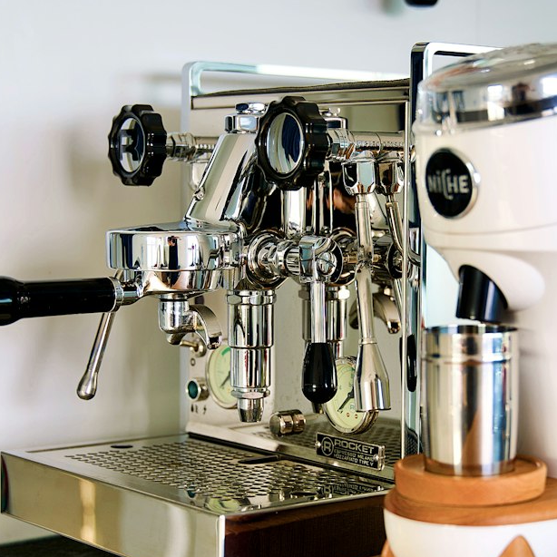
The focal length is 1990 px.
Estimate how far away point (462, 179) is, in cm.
113.2
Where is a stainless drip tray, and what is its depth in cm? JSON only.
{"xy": [172, 497], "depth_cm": 126.3}
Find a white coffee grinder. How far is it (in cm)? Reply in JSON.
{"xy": [534, 328], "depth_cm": 117.0}
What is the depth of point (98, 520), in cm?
131.4
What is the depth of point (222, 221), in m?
1.360
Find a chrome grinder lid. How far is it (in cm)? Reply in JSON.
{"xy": [518, 85], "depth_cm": 111.1}
